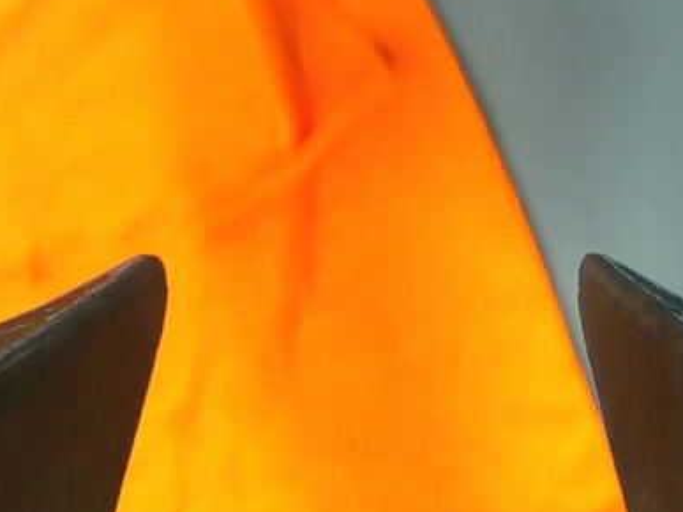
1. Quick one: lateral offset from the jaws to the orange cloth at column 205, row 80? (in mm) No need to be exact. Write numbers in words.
Sixty-two millimetres left.
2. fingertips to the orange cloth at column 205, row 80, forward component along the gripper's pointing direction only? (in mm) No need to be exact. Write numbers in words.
One hundred seven millimetres.
